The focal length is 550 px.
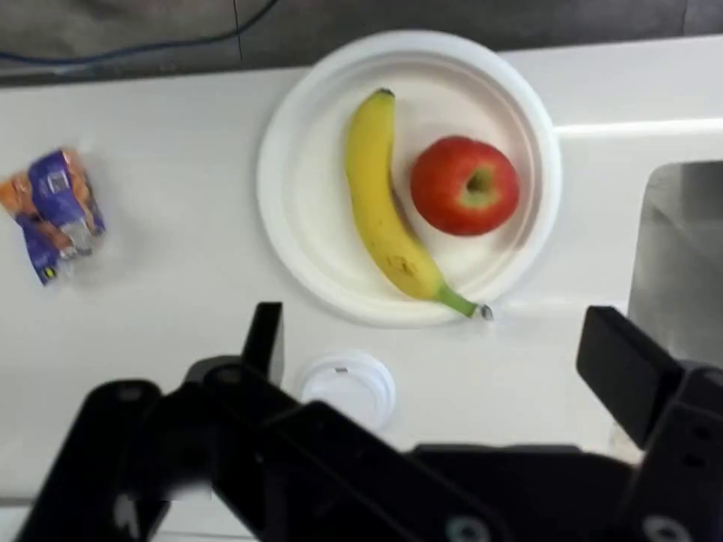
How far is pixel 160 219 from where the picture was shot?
46.1cm

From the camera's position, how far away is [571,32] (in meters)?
1.22

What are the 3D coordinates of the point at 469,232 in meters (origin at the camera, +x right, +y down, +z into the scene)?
(0.076, -0.027, 0.398)

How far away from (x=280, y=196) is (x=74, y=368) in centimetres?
28.1

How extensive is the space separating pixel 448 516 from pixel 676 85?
0.42 metres

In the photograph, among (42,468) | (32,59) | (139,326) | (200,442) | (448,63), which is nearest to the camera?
(200,442)

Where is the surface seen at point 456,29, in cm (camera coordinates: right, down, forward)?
(20.7, -53.1, 123.3)

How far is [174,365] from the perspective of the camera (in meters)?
0.51

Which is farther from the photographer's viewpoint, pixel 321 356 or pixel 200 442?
pixel 321 356

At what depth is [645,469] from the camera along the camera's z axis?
83 mm

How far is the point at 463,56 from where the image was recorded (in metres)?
0.39

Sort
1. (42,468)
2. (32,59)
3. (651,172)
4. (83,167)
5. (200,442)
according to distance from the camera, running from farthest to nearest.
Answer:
(32,59), (42,468), (83,167), (651,172), (200,442)

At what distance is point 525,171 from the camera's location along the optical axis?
1.379 feet

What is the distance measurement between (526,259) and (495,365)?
4.06 inches

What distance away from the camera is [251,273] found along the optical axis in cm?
47.3

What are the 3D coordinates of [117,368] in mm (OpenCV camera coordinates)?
(-237, 95, 522)

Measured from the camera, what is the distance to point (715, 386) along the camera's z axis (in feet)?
0.39

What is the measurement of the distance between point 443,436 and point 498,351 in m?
0.10

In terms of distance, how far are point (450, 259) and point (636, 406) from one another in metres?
0.32

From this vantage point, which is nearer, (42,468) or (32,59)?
(42,468)

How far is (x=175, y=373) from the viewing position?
51.6 cm

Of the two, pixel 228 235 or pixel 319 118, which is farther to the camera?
pixel 228 235

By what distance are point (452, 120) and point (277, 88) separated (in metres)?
0.13
